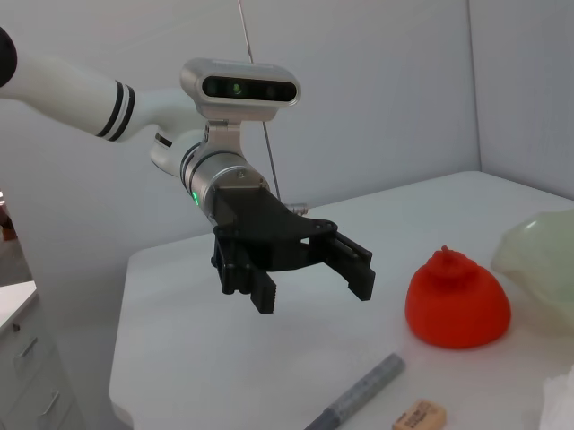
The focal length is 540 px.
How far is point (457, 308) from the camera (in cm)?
44.0
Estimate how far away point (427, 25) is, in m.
0.88
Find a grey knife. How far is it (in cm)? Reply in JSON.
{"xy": [359, 392], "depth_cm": 40.9}
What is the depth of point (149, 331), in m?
0.58
